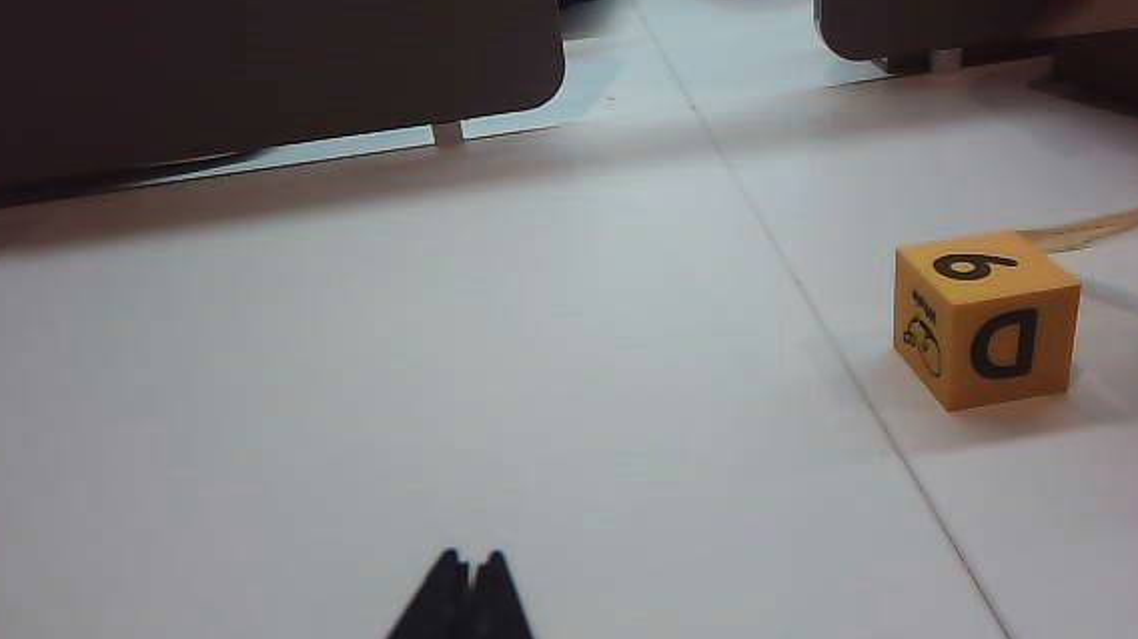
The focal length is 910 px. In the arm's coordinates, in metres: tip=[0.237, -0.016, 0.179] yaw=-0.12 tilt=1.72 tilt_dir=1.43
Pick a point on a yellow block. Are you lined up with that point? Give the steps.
Yellow block: pixel (988, 319)
Going straight down, the gripper lands: below the picture
Gap right in the picture ≈ 0.155 m
Gap up in the picture ≈ 0.244 m
Picture right, in the arm's axes = (cos(yaw), sin(yaw)) = (cos(-0.12), sin(-0.12)) = (0.993, -0.120)
Picture up, in the arm's axes = (-sin(yaw), cos(yaw)) = (0.120, 0.993)
Move = gap right × picture right + gap up × picture up = 0.155 × (0.993, -0.120) + 0.244 × (0.120, 0.993) = (0.183, 0.224) m
Target = tip + move = (0.237, -0.016) + (0.183, 0.224) = (0.420, 0.208) m
Length of the move = √(0.183² + 0.224²) = 0.289 m
Lined up (within 0.02 m)? 0.289 ≥ 0.02, so no
